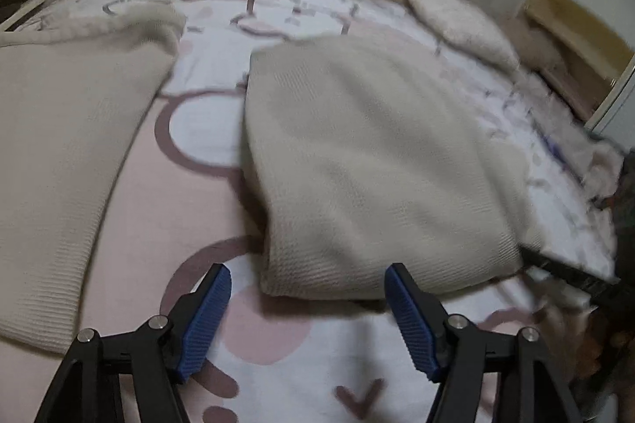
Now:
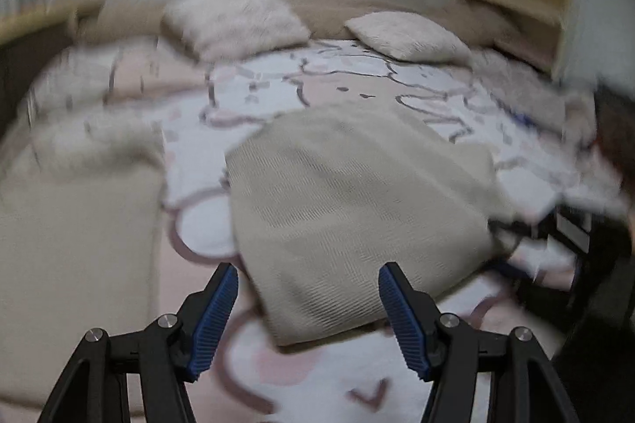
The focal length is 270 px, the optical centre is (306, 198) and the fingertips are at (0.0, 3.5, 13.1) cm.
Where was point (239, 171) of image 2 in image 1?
[265, 72]
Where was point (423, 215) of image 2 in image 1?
[467, 194]
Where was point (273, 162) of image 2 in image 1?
[306, 76]
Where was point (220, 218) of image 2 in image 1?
[225, 121]
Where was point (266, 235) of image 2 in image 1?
[284, 148]
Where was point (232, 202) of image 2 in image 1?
[247, 103]
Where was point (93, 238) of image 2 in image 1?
[66, 110]
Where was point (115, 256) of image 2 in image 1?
[83, 133]
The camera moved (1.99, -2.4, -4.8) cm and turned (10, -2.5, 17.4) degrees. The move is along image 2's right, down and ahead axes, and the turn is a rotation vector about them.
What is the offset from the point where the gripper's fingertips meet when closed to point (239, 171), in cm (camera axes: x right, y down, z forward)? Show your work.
Match in image 1: (265, 72)
Lens distortion: too large to triangulate
Estimated depth ≈ 26.9 cm
Right of the camera = (x − centre x) × depth / focal length = (239 − 306) × 26.9 / 270 = -6.7 cm
Down from the camera = (y − centre y) × depth / focal length = (171 − 198) × 26.9 / 270 = -2.7 cm
Offset = (right, down, depth) − fingertips = (-6.7, -2.7, 26.9) − (0.0, 3.5, 13.1) = (-6.7, -6.2, 13.8) cm
Would the fingertips close on that exact spot? no
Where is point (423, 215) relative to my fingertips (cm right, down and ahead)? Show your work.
Match in image 1: (467, 194)
Lens distortion: too large to triangulate
Estimated depth ≈ 20.6 cm
Right of the camera ≈ 9.6 cm
Down from the camera ≈ 1.4 cm
Offset = (right, down, depth) − fingertips = (9.6, 1.4, 20.6) − (0.0, 3.5, 13.1) = (9.6, -2.1, 7.5) cm
Would the fingertips close on that exact spot? no
